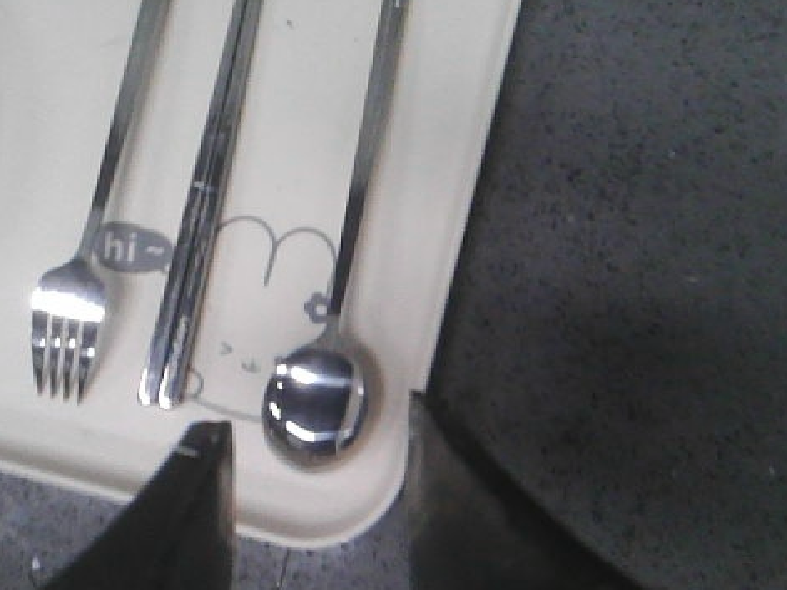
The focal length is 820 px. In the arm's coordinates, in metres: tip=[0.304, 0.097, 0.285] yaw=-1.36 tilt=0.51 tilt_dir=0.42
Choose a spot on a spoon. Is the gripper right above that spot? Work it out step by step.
Spoon: pixel (316, 405)
Where the gripper would land: (383, 411)
Gap right in the image ≈ -0.022 m
Gap up in the image ≈ 0.003 m
Image right, in the arm's axes = (cos(yaw), sin(yaw)) = (cos(-1.36), sin(-1.36)) = (0.209, -0.978)
Image up, in the arm's axes = (-sin(yaw), cos(yaw)) = (0.978, 0.209)
Move = gap right × image right + gap up × image up = -0.022 × (0.209, -0.978) + 0.003 × (0.978, 0.209) = (-0.002, 0.022) m
Goal = tip + move = (0.304, 0.097) + (-0.002, 0.022) = (0.302, 0.119) m
Distance to move = √((-0.002)² + 0.022²) = 0.022 m
Lined up (within 0.02 m)? 0.022 ≥ 0.02, so no
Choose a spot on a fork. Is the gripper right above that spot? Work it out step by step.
Fork: pixel (71, 293)
Where the gripper would land: (383, 411)
Gap right in the image ≈ -0.108 m
Gap up in the image ≈ 0.044 m
Image right, in the arm's axes = (cos(yaw), sin(yaw)) = (cos(-1.36), sin(-1.36)) = (0.209, -0.978)
Image up, in the arm's axes = (-sin(yaw), cos(yaw)) = (0.978, 0.209)
Move = gap right × image right + gap up × image up = -0.108 × (0.209, -0.978) + 0.044 × (0.978, 0.209) = (0.020, 0.115) m
Goal = tip + move = (0.304, 0.097) + (0.020, 0.115) = (0.324, 0.212) m
Distance to move = √(0.020² + 0.115²) = 0.117 m
Lined up (within 0.02 m)? 0.117 ≥ 0.02, so no
